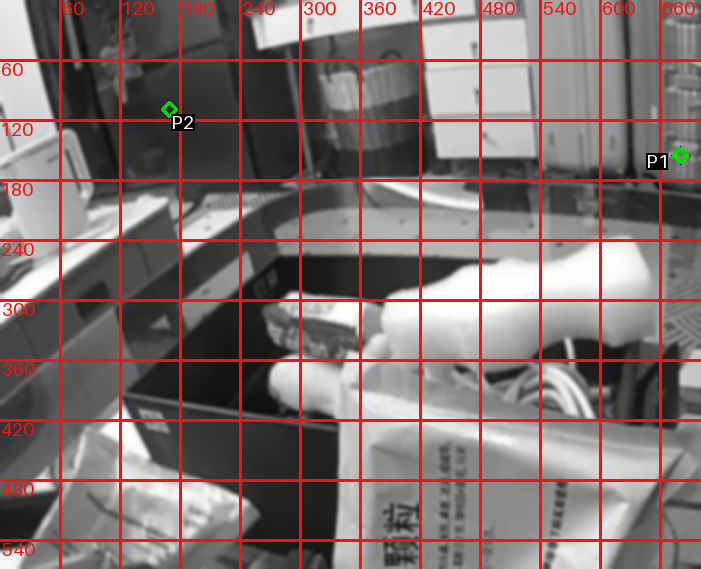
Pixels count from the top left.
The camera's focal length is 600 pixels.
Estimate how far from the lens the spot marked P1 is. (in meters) Approximately 1.59 m
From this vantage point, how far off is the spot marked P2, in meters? Approximately 2.43 m
